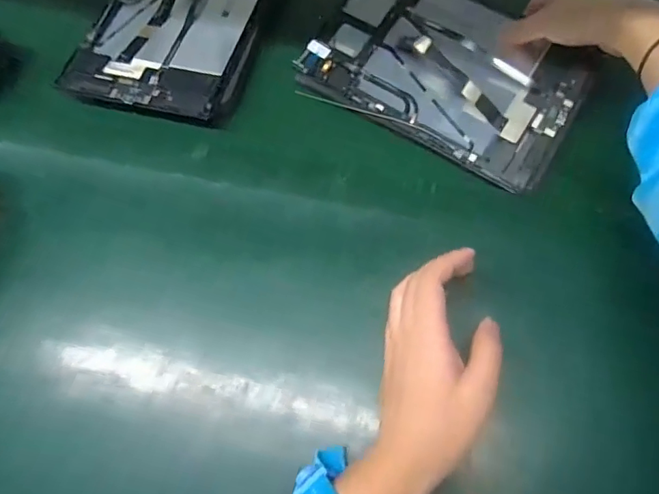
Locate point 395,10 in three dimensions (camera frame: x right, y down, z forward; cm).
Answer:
(6.2, -22.4, 45.5)

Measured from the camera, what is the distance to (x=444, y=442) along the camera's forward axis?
0.304 meters

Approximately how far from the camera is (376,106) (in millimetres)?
446

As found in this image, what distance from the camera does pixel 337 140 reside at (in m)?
0.437

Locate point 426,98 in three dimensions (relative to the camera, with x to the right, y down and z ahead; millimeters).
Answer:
(87, -134, 438)

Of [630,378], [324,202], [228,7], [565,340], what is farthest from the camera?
[228,7]

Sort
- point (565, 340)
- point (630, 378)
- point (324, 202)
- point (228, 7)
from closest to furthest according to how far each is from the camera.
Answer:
point (630, 378) → point (565, 340) → point (324, 202) → point (228, 7)

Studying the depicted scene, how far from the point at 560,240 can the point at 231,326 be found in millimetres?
258

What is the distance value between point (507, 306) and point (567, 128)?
0.160 metres

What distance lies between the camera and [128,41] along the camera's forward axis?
19.51 inches

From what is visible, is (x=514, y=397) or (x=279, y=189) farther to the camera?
(x=279, y=189)

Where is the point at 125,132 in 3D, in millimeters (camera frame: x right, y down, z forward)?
(-174, -101, 455)

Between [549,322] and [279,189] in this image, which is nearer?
[549,322]

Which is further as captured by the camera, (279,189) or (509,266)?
(279,189)

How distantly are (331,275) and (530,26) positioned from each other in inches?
10.71

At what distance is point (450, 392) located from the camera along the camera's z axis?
30.9 cm

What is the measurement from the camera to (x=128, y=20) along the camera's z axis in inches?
19.75

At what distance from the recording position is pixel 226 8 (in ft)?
1.611

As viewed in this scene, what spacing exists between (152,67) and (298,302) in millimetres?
263

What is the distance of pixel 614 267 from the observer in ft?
1.129

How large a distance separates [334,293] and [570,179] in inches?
8.21

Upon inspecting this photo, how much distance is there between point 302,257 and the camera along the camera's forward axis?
0.407m

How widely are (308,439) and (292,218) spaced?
0.161 metres
